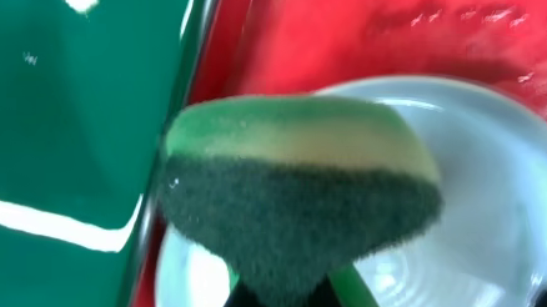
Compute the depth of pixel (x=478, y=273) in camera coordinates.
0.186 m

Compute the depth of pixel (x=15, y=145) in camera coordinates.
0.157 m

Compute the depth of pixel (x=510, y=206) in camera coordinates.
0.174 m

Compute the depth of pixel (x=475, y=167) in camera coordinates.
0.168 m

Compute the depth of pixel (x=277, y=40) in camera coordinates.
0.153 m

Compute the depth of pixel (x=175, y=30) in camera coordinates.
0.148 m

